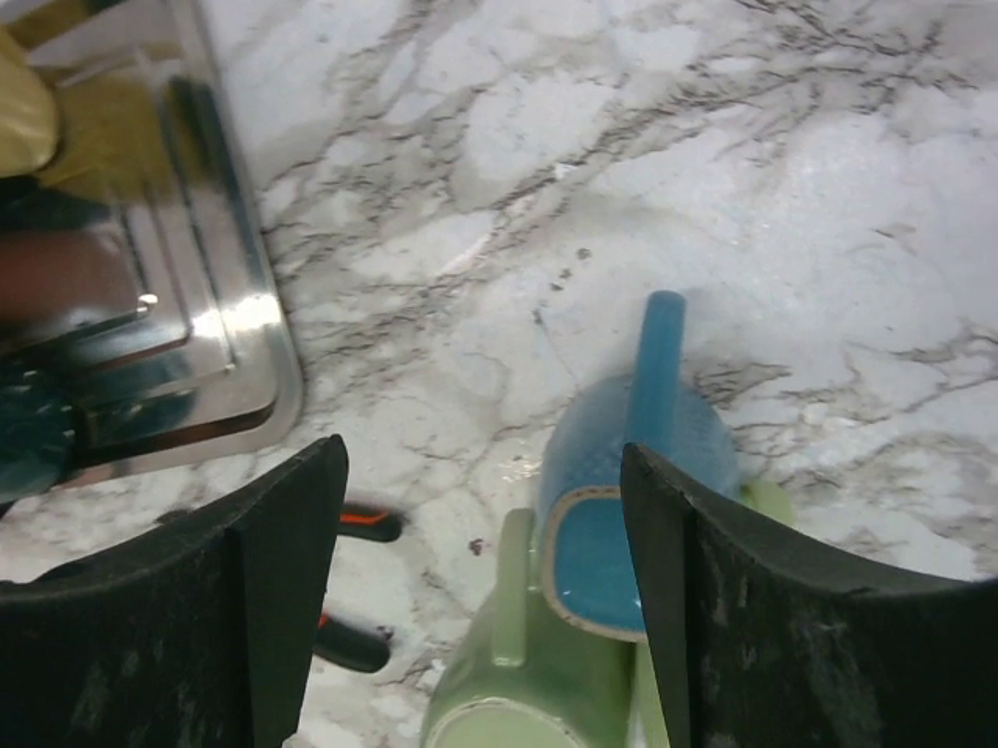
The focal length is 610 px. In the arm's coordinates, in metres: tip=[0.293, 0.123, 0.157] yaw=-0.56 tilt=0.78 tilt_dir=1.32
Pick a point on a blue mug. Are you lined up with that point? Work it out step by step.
Blue mug: pixel (646, 405)
Spot straight below the gripper: (580, 380)
Offset right in the picture ≈ 0.036 m
Offset up in the picture ≈ 0.003 m
Picture right, in the arm's axes = (cos(yaw), sin(yaw)) = (cos(-0.56), sin(-0.56)) = (0.847, -0.531)
Picture up, in the arm's axes = (-sin(yaw), cos(yaw)) = (0.531, 0.847)
Move = offset right × picture right + offset up × picture up = 0.036 × (0.847, -0.531) + 0.003 × (0.531, 0.847) = (0.032, -0.017) m
Target = tip + move = (0.293, 0.123) + (0.032, -0.017) = (0.325, 0.106) m
Distance to move = √(0.032² + (-0.017)²) = 0.036 m
Lined up (within 0.02 m)? 0.036 ≥ 0.02, so no
